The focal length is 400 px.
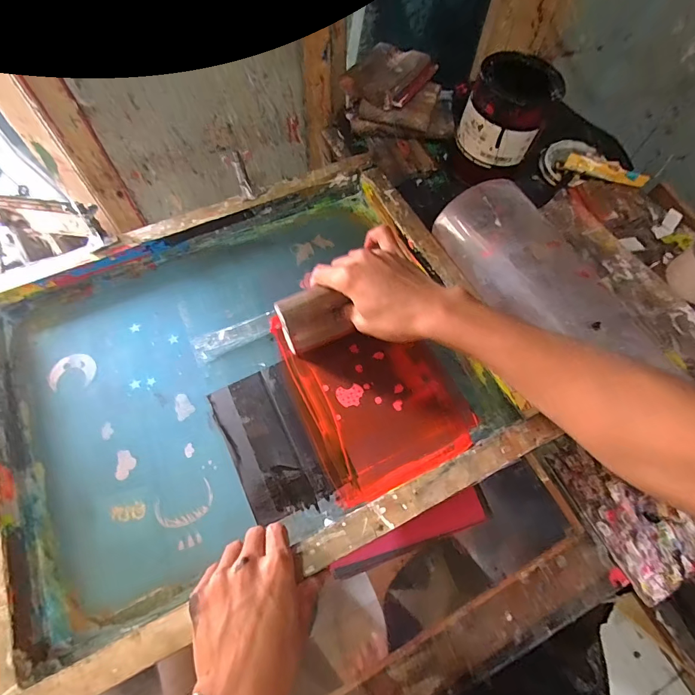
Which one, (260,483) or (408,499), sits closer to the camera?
(408,499)

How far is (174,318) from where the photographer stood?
497 millimetres

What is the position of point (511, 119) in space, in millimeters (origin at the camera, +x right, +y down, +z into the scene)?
(208, -289, 509)

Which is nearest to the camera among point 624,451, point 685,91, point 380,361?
point 624,451

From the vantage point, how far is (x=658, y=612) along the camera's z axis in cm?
78.1

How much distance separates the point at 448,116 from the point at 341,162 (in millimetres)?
196

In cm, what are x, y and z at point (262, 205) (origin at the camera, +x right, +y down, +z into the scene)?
(-11.4, -19.2, 54.2)

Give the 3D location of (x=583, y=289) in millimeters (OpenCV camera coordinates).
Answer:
(231, -56, 393)

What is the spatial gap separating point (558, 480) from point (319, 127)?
613 millimetres

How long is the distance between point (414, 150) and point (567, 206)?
0.23 metres

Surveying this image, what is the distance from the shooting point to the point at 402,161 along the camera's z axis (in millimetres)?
602

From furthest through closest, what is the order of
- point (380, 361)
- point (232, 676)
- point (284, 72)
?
point (284, 72), point (380, 361), point (232, 676)

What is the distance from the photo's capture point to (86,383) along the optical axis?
18.02 inches

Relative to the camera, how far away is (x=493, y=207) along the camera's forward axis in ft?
1.52

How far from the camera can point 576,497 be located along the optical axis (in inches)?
16.29

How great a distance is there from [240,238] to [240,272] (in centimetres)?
6.3

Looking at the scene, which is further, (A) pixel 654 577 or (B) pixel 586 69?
(B) pixel 586 69

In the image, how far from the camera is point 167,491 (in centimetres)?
40.5

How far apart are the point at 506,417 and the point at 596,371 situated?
16.4 centimetres

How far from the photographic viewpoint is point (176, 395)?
1.482 feet

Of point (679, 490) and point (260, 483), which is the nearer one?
point (679, 490)

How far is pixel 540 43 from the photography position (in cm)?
71.6

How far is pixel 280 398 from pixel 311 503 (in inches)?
4.57
